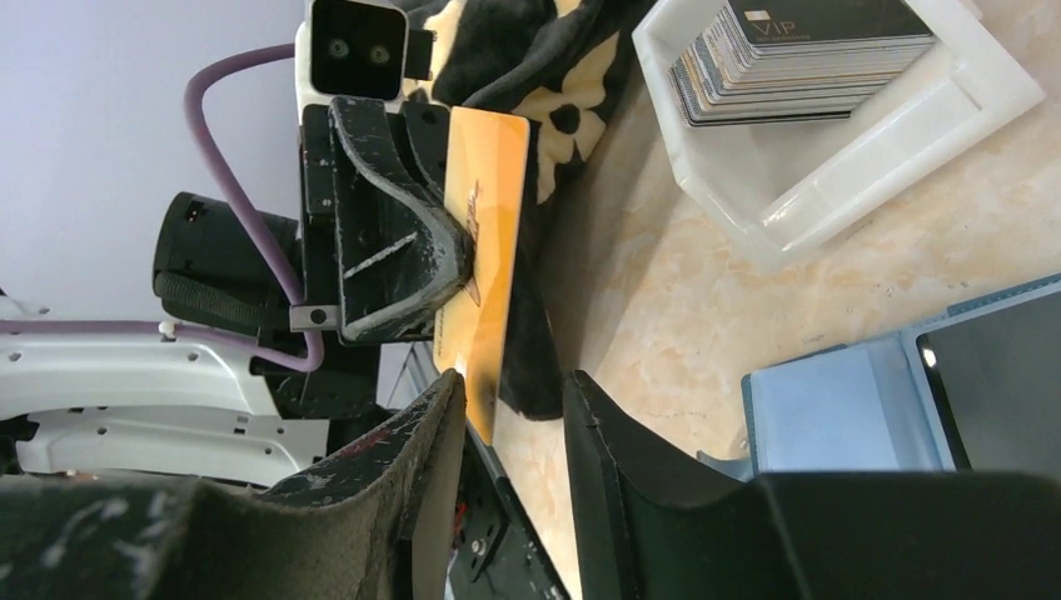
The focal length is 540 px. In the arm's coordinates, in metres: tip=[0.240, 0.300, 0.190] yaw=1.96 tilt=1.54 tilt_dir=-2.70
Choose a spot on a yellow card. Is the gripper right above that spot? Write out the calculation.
Yellow card: at (488, 134)
Where the gripper would land: (516, 378)
Offset right in the image ≈ 0.037 m, ignoring height (the point only appears left of the landing spot because of the viewpoint)
Offset up in the image ≈ 0.042 m
Image right, in the arm's axes = (cos(yaw), sin(yaw)) = (cos(1.96), sin(1.96)) = (-0.379, 0.925)
Image up, in the arm's axes = (-sin(yaw), cos(yaw)) = (-0.925, -0.379)
Move = offset right × image right + offset up × image up = 0.037 × (-0.379, 0.925) + 0.042 × (-0.925, -0.379) = (-0.053, 0.018) m
Goal = tip + move = (0.240, 0.300) + (-0.053, 0.018) = (0.187, 0.318) m
Length of the move = √((-0.053)² + 0.018²) = 0.056 m
Lined up (within 0.02 m)? 0.056 ≥ 0.02, so no
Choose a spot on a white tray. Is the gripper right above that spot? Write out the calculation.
White tray: at (918, 128)
Where the gripper would land: (516, 378)
Offset right in the image ≈ 0.091 m
Offset up in the image ≈ 0.109 m
Image right, in the arm's axes = (cos(yaw), sin(yaw)) = (cos(1.96), sin(1.96)) = (-0.379, 0.925)
Image up, in the arm's axes = (-sin(yaw), cos(yaw)) = (-0.925, -0.379)
Move = offset right × image right + offset up × image up = 0.091 × (-0.379, 0.925) + 0.109 × (-0.925, -0.379) = (-0.135, 0.043) m
Goal = tip + move = (0.240, 0.300) + (-0.135, 0.043) = (0.105, 0.343) m
Length of the move = √((-0.135)² + 0.043²) = 0.142 m
Lined up (within 0.02 m)? 0.142 ≥ 0.02, so no
